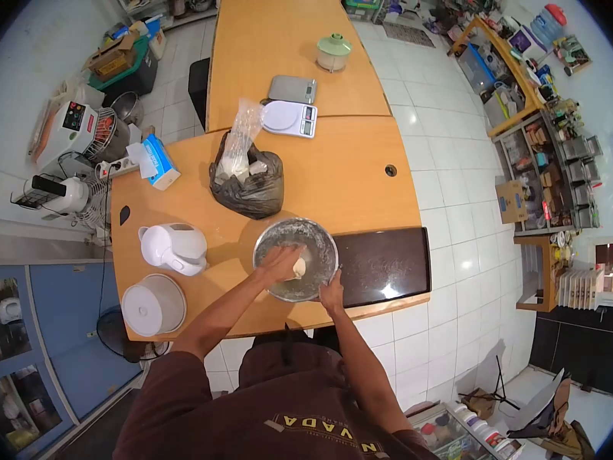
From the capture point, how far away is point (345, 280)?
0.751 m

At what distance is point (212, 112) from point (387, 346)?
170.0 cm

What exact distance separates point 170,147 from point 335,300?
81.6 cm

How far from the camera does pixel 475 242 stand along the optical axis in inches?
61.01

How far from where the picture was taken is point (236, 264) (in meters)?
0.739

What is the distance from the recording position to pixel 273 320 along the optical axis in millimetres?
715

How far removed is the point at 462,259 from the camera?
1522 millimetres

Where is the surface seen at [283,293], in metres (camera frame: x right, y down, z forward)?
(-0.068, 0.190, 0.687)

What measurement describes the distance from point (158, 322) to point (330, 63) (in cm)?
110.3

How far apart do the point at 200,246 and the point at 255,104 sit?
49.4 centimetres

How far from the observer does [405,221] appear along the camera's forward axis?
31.36 inches

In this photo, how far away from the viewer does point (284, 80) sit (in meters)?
0.795

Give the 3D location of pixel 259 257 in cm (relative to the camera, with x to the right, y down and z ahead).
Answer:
(-13.5, 7.9, 67.5)

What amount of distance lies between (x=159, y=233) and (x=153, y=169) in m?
0.268

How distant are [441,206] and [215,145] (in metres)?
1.578

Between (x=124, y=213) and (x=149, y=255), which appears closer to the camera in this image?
(x=149, y=255)

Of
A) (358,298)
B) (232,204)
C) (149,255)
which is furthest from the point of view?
(358,298)

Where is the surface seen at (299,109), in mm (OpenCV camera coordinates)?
(-23, -430, 767)

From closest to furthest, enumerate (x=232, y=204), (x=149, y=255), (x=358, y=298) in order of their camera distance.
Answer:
(x=149, y=255) → (x=232, y=204) → (x=358, y=298)

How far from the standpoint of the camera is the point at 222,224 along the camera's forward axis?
0.742 metres

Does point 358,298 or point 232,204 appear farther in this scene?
point 358,298

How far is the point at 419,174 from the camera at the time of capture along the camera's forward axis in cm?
161.0
